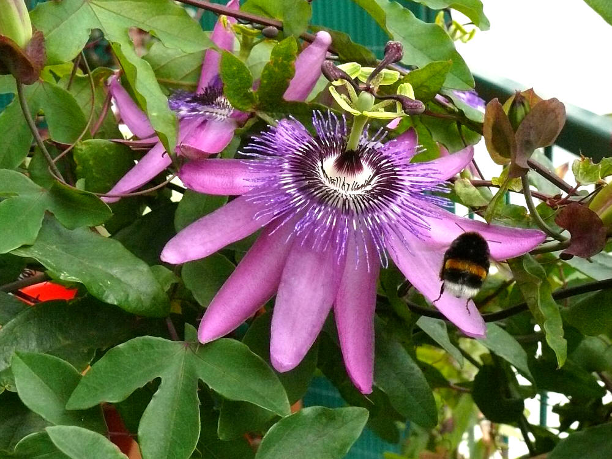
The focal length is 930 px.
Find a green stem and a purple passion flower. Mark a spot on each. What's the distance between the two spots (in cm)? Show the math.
Green stem: at (37, 133), depth: about 26.9 cm
Purple passion flower: at (330, 235), depth: about 26.6 cm
Difference across the image: about 9.0 cm
Depth difference = 26.9 - 26.6 = 0.3 cm
Total distance = sqrt(difference across the image^2 + depth difference^2) = sqrt(9.0^2 + 0.3^2) = 9.0 cm
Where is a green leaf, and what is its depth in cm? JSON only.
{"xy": [98, 268], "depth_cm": 25.6}
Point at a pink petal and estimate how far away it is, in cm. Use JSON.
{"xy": [358, 312], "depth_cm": 25.8}
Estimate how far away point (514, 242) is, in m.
0.253
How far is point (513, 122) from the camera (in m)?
0.247
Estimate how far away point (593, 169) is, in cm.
26.1
